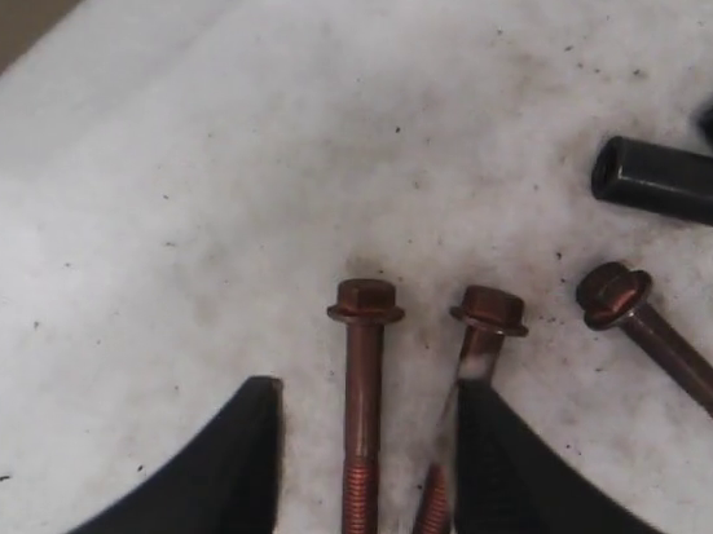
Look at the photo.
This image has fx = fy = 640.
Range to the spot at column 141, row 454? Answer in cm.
17.5 centimeters.
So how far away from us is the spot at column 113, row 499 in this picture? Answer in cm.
17.6 centimeters.
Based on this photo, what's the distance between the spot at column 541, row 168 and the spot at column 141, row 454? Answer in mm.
133 millimeters.
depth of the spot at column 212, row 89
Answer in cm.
17.2 centimeters.
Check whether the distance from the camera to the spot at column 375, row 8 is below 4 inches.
No.
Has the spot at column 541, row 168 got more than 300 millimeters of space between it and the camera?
No.
